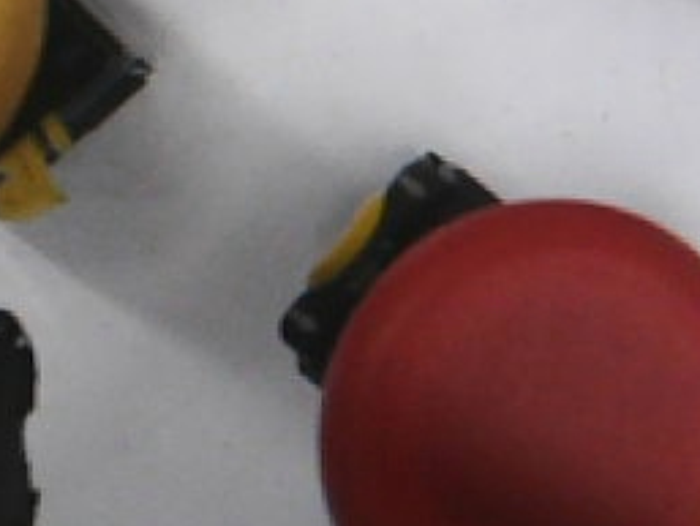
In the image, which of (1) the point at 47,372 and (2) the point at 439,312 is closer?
(2) the point at 439,312

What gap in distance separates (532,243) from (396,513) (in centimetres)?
2.4

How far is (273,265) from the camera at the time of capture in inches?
7.15

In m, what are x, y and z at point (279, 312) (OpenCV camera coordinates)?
(-0.009, 0.006, 0.182)

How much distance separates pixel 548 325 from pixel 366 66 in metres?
0.079

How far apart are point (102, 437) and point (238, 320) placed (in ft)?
0.074

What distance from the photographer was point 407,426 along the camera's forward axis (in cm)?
10.9

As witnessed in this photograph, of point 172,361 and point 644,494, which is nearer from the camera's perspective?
point 644,494

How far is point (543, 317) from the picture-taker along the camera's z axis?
10.8cm

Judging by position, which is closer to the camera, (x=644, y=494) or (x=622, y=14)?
(x=644, y=494)

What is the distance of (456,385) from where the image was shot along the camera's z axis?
0.357ft

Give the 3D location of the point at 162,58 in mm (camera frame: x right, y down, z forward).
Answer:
(-25, -27, 179)

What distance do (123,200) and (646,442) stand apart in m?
0.092

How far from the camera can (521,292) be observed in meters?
0.108

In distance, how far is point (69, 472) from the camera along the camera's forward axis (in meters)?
0.183

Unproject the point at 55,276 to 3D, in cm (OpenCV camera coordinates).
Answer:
(-3.8, 0.1, 18.1)

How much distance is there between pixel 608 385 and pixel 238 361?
82mm

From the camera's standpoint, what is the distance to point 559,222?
0.359 ft

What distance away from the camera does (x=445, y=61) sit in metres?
0.180

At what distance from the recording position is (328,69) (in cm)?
18.0

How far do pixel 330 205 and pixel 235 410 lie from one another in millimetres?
29
